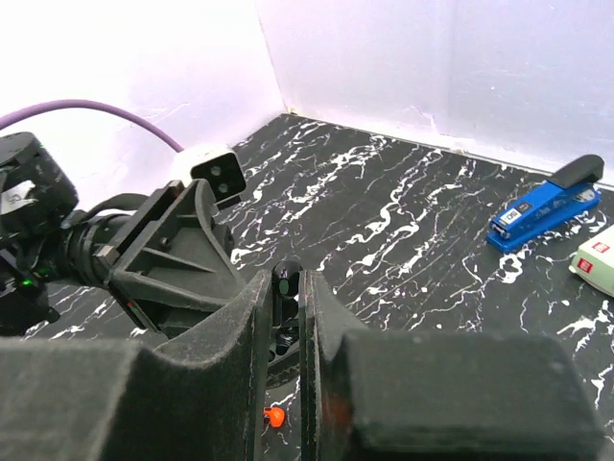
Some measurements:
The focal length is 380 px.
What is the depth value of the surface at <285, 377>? 21.3 cm
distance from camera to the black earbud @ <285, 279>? 13.7 cm
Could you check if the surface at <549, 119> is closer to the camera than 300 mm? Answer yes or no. no
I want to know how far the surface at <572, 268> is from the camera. 38.5 cm
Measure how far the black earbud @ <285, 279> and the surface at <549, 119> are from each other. 52.4 cm
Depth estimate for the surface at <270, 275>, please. 13.3 cm
